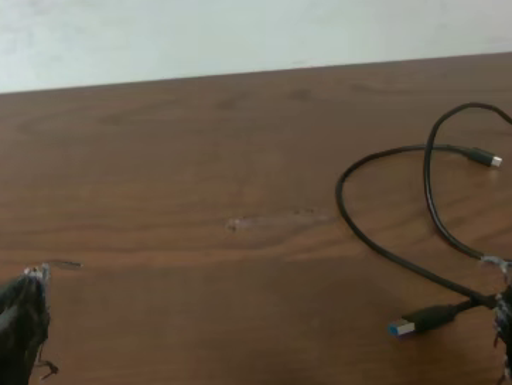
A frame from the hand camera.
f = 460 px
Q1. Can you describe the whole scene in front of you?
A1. A black cable with a connector at each end lies in loose curves on the right side of a brown, wood-grained surface. One connector has a blue insert, and the other has a smaller metal tip. A pale wall-like area is behind the surface, and dark, frayed gripper tips show at the lower left and right edges.

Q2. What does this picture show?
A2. It shows a black USB cable lying on a brown wood-grained surface, with the tips of your gripper at the edges.

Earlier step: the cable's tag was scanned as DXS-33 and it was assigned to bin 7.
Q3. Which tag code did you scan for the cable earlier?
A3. The tag code I scanned was DXS-33.

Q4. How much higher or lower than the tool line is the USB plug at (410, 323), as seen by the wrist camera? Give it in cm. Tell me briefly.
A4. Just 14.4 cm down.

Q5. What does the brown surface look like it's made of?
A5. Wood or wood-look laminate

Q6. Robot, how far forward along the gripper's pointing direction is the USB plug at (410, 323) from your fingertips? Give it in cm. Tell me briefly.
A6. The USB plug at (410, 323) is 14.4 cm ahead.

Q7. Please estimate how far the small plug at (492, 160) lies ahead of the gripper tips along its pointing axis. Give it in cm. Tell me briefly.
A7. Around 30.4 cm to go.

